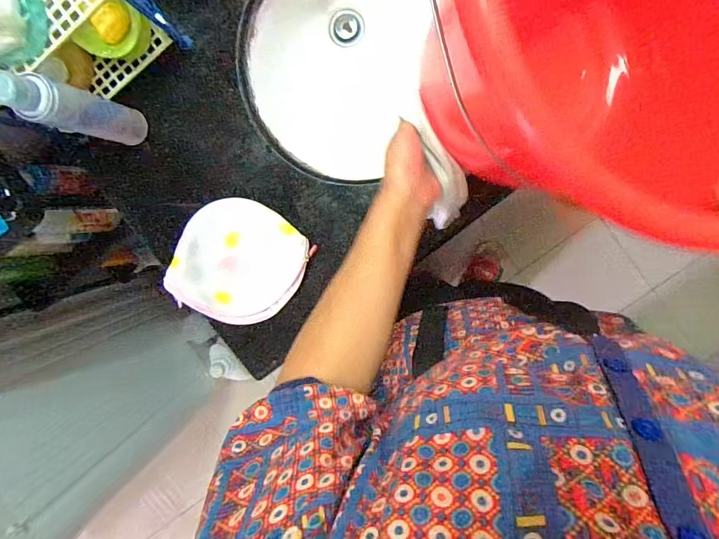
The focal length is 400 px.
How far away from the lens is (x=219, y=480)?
26.7 centimetres

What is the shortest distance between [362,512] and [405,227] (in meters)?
0.26

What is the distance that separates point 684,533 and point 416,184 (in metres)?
0.32

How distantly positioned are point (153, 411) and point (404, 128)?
110.8cm

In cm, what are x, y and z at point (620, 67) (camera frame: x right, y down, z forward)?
(29.2, -22.6, 43.7)

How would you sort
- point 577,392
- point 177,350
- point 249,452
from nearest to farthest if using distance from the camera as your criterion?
point 577,392 < point 249,452 < point 177,350

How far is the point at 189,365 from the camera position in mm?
1278

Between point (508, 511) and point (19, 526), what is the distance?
85.1cm

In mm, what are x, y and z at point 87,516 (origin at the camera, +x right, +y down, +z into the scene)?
(-548, 498, 837)

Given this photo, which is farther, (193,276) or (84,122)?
(193,276)

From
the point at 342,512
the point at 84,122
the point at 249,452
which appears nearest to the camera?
the point at 342,512

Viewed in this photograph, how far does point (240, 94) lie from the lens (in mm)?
583

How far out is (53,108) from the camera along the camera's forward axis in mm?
455

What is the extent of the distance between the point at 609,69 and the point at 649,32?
0.05 metres

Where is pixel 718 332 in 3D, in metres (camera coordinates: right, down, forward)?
(1.279, 0.224, 1.402)

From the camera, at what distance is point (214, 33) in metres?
0.57

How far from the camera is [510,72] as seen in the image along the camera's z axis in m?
0.17

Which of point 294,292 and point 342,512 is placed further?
point 294,292

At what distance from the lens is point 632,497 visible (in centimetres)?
19.0

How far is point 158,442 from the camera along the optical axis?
1.06 m

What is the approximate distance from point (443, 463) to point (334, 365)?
0.17 meters

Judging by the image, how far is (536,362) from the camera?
0.29m

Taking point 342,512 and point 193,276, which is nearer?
point 342,512
